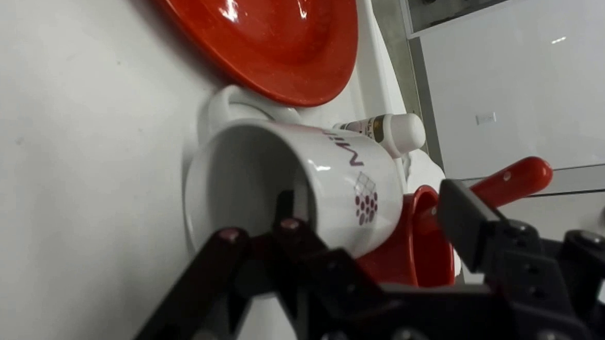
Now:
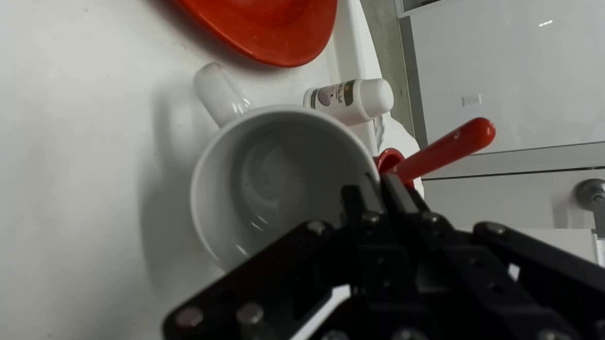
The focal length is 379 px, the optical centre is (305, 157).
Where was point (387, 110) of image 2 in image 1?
[419, 145]
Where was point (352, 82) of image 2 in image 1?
[381, 118]
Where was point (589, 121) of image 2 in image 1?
out of view
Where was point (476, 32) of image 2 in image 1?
[487, 50]
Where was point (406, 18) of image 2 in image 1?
[416, 39]
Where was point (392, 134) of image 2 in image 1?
[419, 166]
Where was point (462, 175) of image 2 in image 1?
hidden
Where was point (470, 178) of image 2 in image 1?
hidden
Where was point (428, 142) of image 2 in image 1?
[443, 162]
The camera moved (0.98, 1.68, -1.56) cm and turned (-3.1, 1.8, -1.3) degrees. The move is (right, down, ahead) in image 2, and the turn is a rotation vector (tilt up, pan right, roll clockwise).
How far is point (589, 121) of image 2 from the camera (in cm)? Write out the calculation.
In image 1: out of view, so can't triangulate
Depth by eye ≈ 244.8 cm
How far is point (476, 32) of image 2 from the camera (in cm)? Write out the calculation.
In image 1: (487, 50)
Lens distortion: small
With the camera's turn undone = (487, 50) rotated by (3.1, -1.8, 1.3) degrees = (478, 33)
Disparity in x = 478 − 476 = 2 px, too small to triangulate
Depth by eye ≈ 282.1 cm
